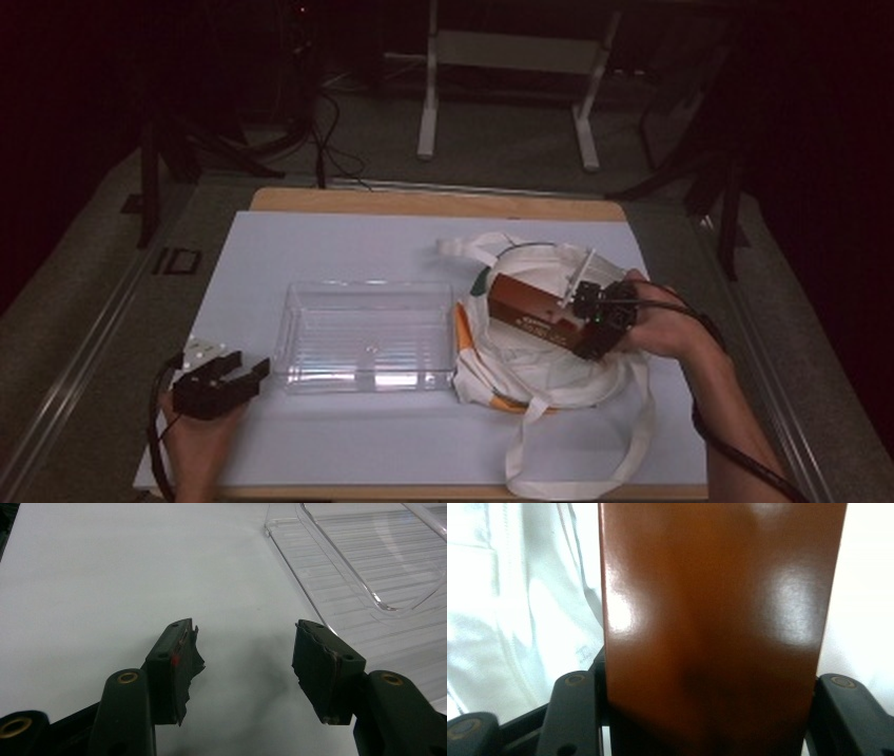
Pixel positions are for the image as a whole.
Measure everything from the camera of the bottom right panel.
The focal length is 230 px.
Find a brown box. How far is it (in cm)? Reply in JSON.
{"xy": [716, 609], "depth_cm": 6.4}
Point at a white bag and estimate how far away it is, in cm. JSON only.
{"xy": [516, 609], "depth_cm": 12.4}
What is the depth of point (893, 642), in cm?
14.3
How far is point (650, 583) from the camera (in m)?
0.06
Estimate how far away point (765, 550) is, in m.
0.06
